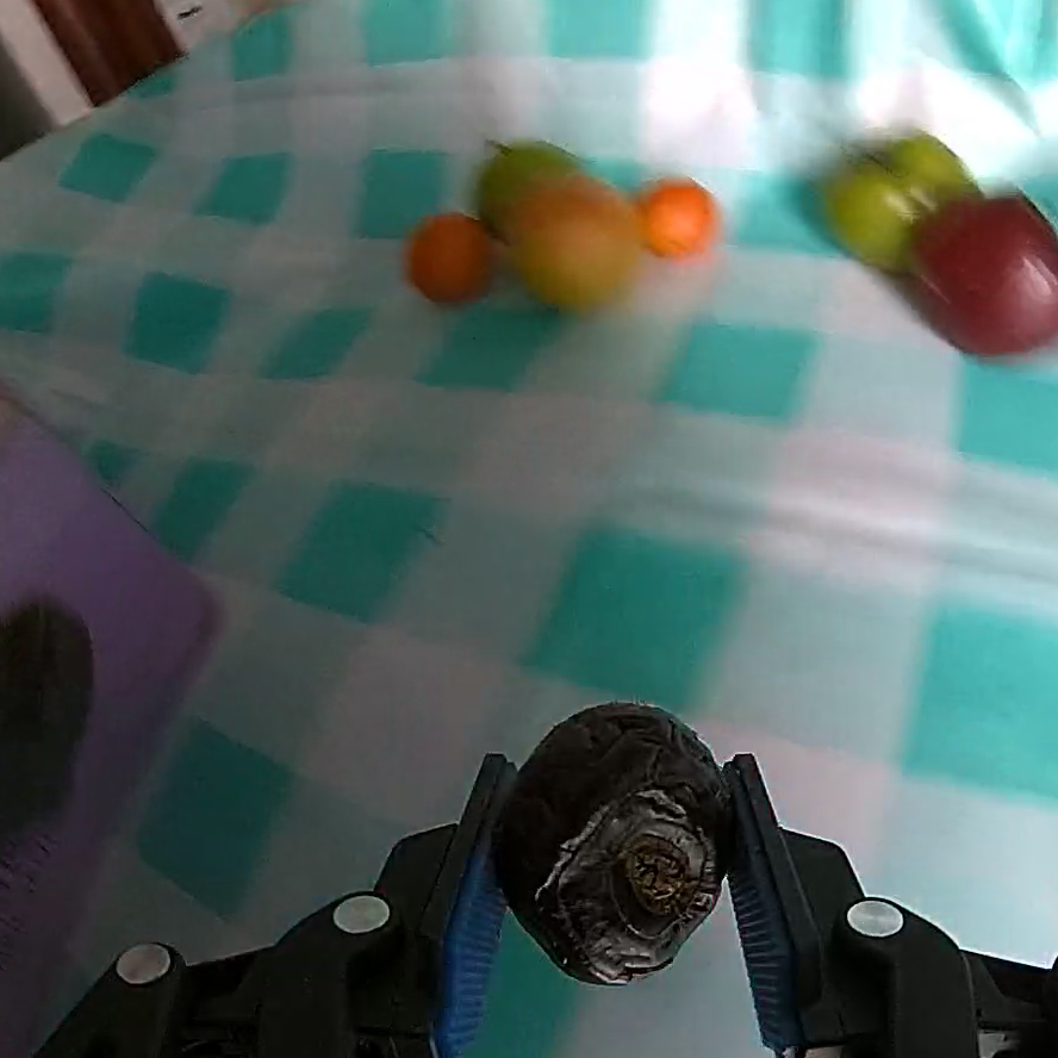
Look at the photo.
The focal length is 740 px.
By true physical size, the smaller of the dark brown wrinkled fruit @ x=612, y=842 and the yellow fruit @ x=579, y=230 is the dark brown wrinkled fruit.
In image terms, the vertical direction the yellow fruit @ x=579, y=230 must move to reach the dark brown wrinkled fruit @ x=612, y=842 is down.
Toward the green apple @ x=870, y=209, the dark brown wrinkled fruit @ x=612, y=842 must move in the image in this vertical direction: up.
